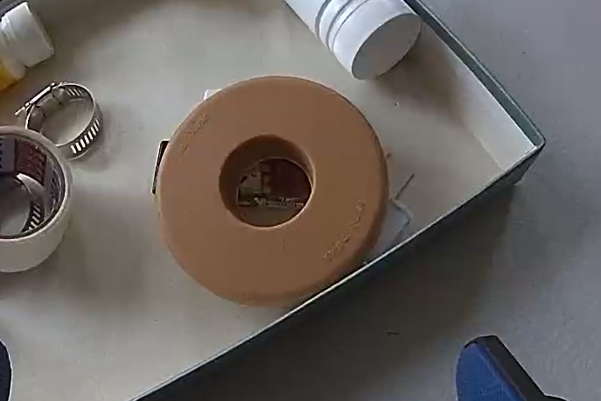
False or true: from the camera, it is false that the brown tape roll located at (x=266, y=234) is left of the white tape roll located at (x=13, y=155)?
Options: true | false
true
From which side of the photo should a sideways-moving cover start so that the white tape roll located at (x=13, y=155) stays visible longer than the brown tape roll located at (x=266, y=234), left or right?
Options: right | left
right
